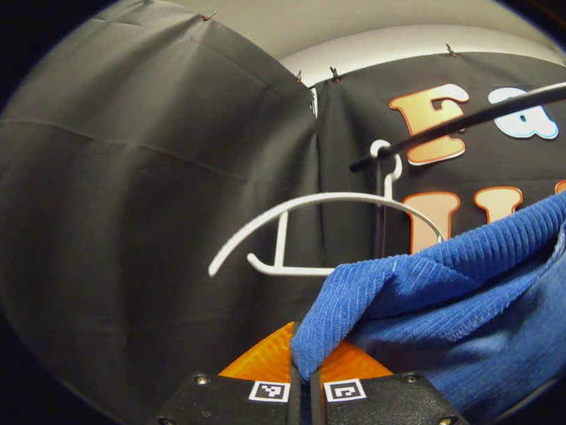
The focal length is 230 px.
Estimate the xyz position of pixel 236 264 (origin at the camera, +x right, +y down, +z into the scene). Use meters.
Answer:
(-0.103, 0.127, 0.458)

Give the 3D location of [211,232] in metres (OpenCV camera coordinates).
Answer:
(-0.146, 0.044, 0.432)

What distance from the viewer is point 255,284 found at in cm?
48.3

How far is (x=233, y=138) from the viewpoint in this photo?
0.511 metres

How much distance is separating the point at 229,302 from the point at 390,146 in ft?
1.429

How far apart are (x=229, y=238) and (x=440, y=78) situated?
0.837m

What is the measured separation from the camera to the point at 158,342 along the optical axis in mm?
283

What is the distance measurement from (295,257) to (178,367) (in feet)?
1.449

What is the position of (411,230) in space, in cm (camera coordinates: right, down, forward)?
(32.3, 5.1, 48.8)

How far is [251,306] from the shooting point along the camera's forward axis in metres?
0.459

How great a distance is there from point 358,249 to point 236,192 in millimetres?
401

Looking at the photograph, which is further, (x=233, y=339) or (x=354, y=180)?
(x=354, y=180)

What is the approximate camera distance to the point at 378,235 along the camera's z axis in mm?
268

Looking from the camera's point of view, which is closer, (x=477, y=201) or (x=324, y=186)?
(x=477, y=201)

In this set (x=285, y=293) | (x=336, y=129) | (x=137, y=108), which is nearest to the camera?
(x=137, y=108)

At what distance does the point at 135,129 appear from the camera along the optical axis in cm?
31.5

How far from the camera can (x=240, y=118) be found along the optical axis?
0.536m

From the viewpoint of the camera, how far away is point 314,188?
2.506 feet

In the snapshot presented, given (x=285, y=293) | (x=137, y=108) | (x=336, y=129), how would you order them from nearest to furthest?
(x=137, y=108)
(x=285, y=293)
(x=336, y=129)

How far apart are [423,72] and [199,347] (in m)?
1.085

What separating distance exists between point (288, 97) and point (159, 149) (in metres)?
0.574

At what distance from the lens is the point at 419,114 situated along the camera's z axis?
0.512m

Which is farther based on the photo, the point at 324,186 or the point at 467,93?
the point at 324,186
